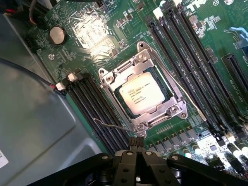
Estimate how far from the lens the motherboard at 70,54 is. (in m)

0.186 m.

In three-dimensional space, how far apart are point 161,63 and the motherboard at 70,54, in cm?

11.0 cm.

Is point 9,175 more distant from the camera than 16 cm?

No.

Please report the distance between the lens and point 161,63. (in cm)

14.9 cm.

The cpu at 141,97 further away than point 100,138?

No.

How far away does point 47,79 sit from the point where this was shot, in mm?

191 mm.

